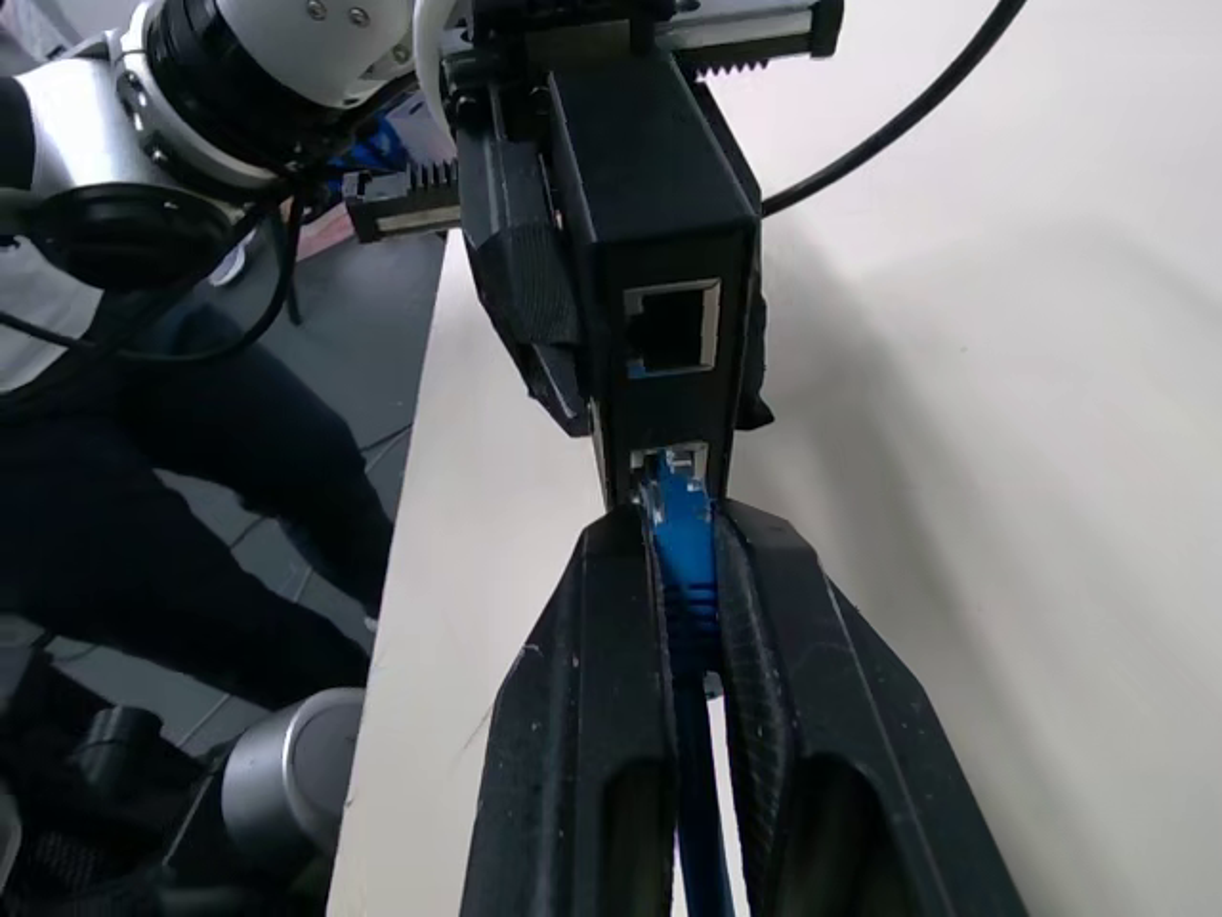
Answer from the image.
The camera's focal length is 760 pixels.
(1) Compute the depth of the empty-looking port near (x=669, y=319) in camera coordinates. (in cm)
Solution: The depth is 9.6 cm.
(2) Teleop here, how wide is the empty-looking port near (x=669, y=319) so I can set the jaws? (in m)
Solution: About 0.012 m.
